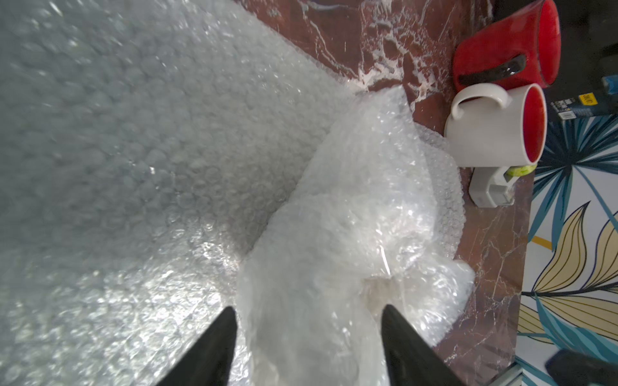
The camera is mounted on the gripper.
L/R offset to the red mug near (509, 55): right: 22 centimeters
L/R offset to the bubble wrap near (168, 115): left: 9 centimeters
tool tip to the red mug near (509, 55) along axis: 21 centimeters
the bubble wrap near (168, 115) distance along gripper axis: 8 centimeters
